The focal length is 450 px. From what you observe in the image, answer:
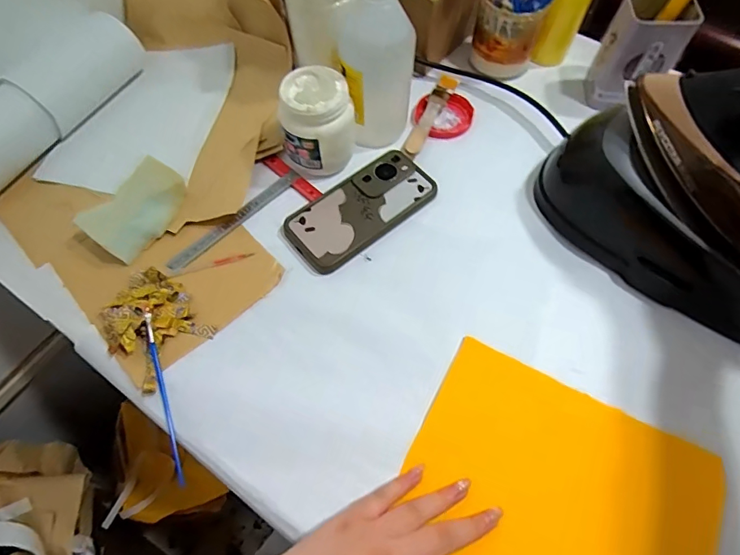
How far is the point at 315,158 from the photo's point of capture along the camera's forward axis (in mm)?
474

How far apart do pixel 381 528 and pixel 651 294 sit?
0.329 meters

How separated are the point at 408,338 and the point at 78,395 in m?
0.721

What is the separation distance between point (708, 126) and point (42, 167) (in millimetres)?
662

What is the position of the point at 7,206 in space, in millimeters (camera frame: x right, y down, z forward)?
(-398, -78, 494)

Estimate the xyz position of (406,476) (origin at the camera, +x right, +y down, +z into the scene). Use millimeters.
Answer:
(30, 161, 366)

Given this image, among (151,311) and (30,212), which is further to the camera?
(30,212)

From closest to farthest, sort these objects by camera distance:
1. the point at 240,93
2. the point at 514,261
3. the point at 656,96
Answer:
the point at 656,96
the point at 514,261
the point at 240,93

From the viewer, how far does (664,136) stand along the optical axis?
0.379 meters

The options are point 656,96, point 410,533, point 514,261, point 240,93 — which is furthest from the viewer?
point 240,93

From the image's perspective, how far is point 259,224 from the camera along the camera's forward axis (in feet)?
1.575

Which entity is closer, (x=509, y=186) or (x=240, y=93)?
(x=509, y=186)

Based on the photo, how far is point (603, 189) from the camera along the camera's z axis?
451 millimetres

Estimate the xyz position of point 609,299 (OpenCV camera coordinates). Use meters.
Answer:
(0.231, 0.022, 0.435)

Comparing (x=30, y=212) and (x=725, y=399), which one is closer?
(x=725, y=399)

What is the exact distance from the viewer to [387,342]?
1.397 ft

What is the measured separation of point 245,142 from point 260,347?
0.804ft

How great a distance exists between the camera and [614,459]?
36.7cm

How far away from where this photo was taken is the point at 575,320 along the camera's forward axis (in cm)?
43.0

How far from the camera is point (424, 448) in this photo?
0.376 metres

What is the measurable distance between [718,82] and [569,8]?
258 millimetres

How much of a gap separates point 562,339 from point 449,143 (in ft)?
0.837

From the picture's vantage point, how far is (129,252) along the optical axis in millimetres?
453
